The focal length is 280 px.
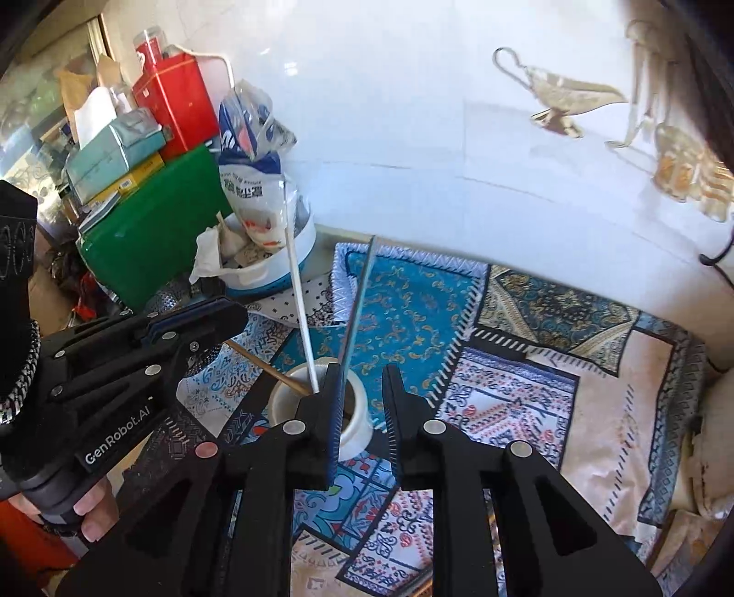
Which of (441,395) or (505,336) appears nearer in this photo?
(441,395)

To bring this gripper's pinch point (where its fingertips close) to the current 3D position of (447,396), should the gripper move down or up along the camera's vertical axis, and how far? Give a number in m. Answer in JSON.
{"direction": "down", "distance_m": 0.074}

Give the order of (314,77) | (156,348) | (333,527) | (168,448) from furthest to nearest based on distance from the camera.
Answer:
1. (168,448)
2. (314,77)
3. (333,527)
4. (156,348)

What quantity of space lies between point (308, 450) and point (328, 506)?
0.841ft

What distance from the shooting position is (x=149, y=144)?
32.6 cm

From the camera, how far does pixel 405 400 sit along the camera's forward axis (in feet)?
0.318

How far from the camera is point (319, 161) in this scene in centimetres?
38.1

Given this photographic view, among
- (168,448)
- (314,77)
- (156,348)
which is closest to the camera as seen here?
(156,348)

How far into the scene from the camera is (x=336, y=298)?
1.293ft

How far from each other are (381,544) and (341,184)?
0.472 meters

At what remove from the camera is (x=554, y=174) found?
0.727 feet

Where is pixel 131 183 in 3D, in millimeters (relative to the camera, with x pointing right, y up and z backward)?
(-391, 207, -336)

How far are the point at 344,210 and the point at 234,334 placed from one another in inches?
13.47

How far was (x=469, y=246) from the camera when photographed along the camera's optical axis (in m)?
0.363

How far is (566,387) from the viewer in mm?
280

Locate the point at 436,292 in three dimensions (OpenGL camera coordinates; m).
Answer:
(0.117, 0.016, -0.413)

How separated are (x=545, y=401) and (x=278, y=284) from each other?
407 mm

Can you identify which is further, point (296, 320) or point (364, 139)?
point (296, 320)

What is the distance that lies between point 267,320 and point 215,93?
0.418 metres

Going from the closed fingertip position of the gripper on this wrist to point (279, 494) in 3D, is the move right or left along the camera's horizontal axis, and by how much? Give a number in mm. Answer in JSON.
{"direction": "left", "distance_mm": 20}

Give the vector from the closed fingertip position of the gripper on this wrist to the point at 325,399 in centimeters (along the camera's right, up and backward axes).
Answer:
(-1.3, 0.2, 3.1)

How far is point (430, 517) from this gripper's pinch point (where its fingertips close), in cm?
22.7

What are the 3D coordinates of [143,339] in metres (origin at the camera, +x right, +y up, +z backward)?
(-0.107, -0.018, -0.110)

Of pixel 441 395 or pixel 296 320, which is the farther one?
pixel 296 320

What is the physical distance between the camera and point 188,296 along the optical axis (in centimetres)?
41.2

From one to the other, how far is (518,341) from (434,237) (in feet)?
0.613

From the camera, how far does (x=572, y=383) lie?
0.280 metres
